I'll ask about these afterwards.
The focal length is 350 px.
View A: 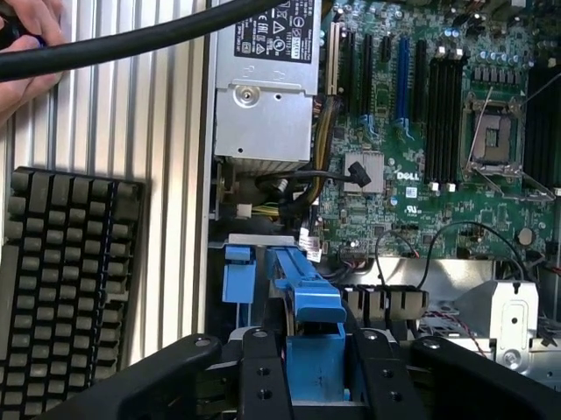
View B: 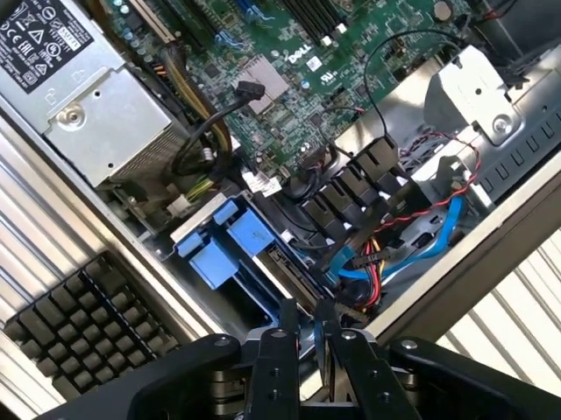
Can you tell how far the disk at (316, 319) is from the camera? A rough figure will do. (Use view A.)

roughly 0.12 m

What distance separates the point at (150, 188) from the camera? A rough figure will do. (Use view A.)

roughly 0.38 m

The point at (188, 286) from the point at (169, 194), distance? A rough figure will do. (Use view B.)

roughly 0.11 m

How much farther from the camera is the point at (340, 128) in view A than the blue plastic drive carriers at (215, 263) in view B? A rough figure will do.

0.15 m

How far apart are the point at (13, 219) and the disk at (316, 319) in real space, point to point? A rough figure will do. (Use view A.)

roughly 0.35 m

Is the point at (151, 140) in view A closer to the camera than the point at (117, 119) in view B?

no

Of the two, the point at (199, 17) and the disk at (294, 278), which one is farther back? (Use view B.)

the point at (199, 17)

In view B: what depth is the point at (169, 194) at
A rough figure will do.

roughly 0.31 m

